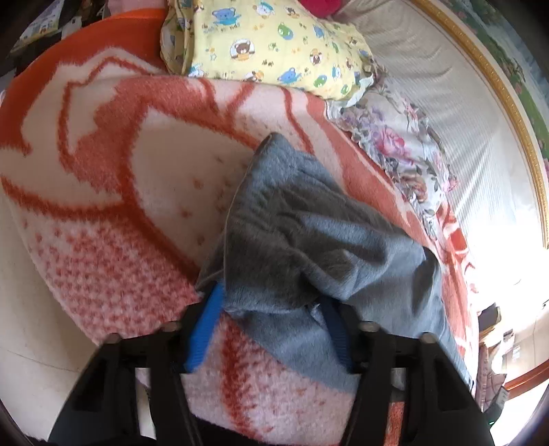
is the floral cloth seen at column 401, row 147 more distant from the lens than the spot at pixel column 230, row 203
yes

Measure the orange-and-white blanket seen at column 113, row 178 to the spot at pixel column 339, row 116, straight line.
about 43.1 cm

